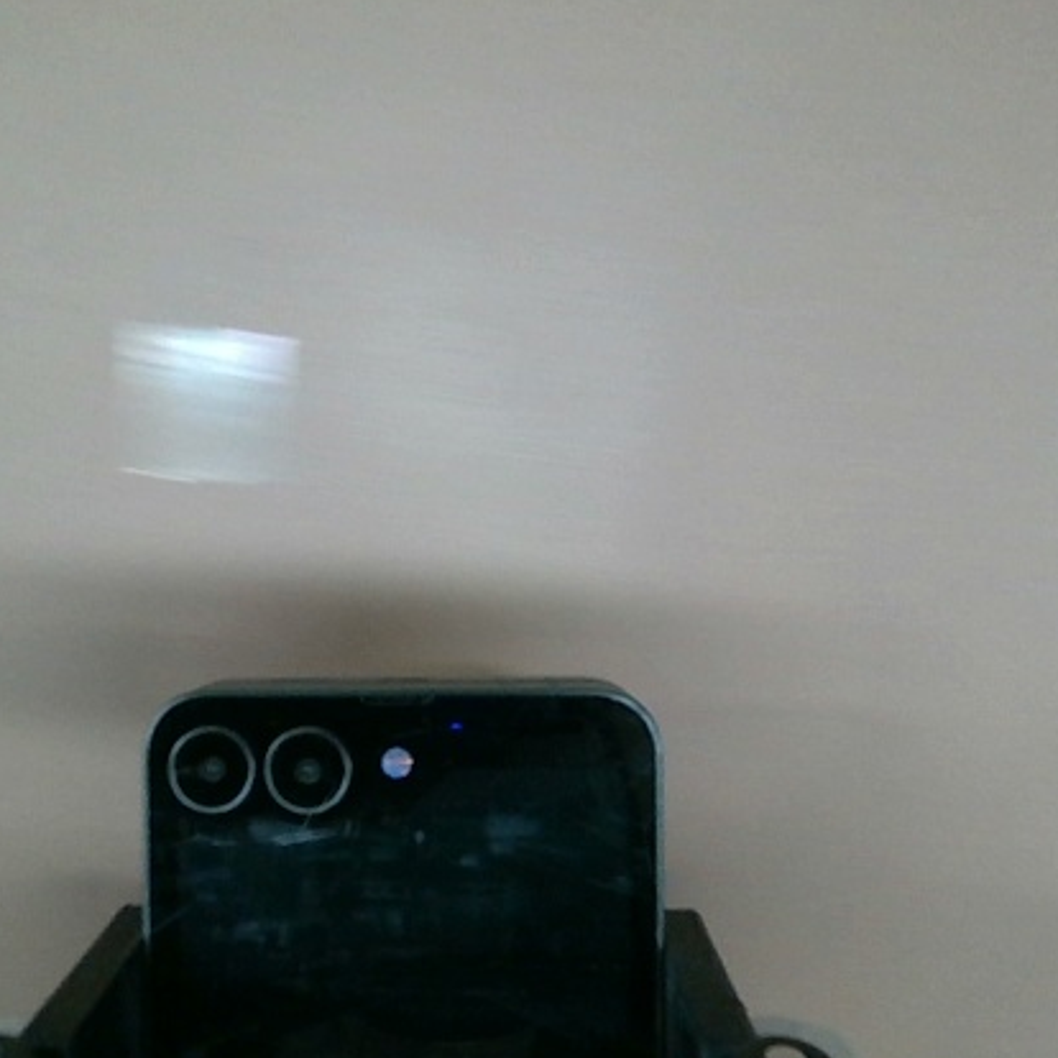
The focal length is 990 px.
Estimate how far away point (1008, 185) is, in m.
0.205
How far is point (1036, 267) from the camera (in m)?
0.207
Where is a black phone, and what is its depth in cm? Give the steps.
Pixel: (402, 890)
Edges: (146, 926), (660, 926)
Apparent size = 660 - 146 = 514 px
Physical size ≈ 6.9 cm
Depth = focal length × physical size / apparent size = 990 × 6.9 / 514 = 13.3 cm
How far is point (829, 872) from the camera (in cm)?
21.4
